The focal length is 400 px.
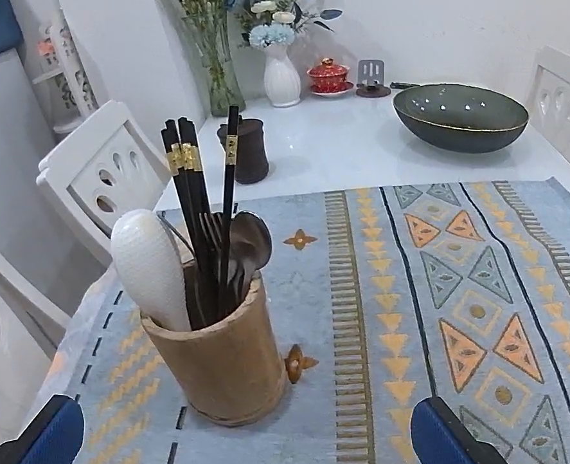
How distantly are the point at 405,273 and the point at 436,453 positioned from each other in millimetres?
349

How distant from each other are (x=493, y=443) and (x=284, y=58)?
0.91m

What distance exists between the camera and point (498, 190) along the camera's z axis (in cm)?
54.9

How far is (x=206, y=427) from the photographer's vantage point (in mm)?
309

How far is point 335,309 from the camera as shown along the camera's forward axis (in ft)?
1.32

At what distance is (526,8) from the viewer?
2.765 feet

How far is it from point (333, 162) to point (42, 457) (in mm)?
658

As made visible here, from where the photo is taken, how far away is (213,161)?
2.559 ft

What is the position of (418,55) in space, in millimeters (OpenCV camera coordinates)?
(376, -495, 980)

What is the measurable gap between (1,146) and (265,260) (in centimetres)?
103.3

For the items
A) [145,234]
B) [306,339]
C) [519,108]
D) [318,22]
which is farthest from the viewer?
[318,22]

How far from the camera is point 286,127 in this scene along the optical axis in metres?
0.87

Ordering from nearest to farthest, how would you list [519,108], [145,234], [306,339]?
1. [145,234]
2. [306,339]
3. [519,108]

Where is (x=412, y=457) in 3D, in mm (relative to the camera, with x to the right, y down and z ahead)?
(105, 171, 261)

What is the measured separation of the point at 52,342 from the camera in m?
0.55

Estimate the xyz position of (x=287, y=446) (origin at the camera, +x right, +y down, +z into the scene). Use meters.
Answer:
(0.005, 0.172, 0.286)

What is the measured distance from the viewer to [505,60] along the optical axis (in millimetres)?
949

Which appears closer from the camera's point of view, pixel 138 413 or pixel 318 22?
pixel 138 413

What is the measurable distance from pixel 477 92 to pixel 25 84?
123.5 centimetres

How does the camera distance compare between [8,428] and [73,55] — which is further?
[73,55]

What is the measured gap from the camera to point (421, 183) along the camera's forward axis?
0.59m

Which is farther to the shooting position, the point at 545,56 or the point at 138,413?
the point at 545,56

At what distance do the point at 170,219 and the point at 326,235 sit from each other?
0.851 ft
